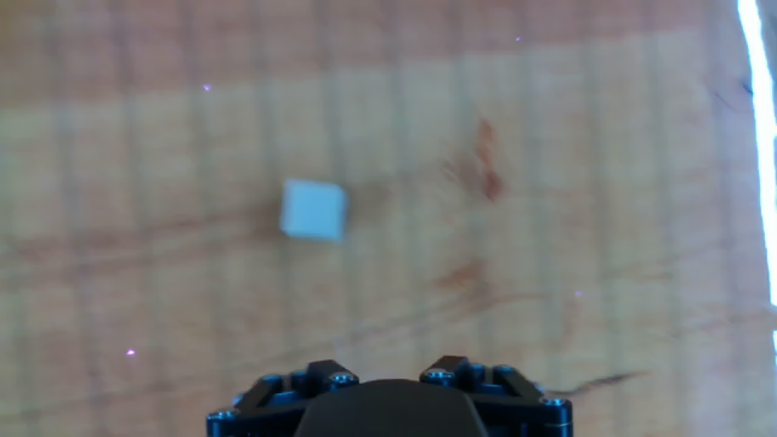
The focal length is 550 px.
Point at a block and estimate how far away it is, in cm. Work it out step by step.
Position in the image: (313, 199)
Opposite edges: (311, 238), (316, 181)
Size in pixels = √((316 − 311)² + (238 − 181)²) = 57 px
Actual size ≈ 3.2 cm
Depth = focal length × actual size ÷ size in pixels = 550 × 3.2 ÷ 57 = 30.9 cm
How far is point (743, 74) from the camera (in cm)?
34.8
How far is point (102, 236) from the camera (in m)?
0.334
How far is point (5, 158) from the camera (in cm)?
33.0
